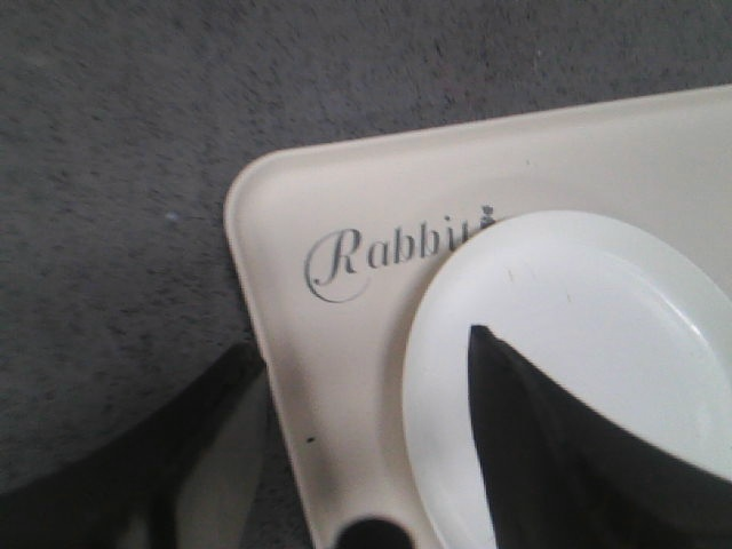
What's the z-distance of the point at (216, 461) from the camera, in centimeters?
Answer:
Around 8.6 cm.
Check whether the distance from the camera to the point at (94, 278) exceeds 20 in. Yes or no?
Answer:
No.
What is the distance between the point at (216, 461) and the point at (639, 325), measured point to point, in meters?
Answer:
Around 0.243 m.
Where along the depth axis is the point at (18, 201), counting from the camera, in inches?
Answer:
Around 8.9 in.
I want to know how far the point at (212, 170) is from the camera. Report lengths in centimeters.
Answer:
Around 25.2 cm.
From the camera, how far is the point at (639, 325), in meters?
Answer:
Around 0.273 m.
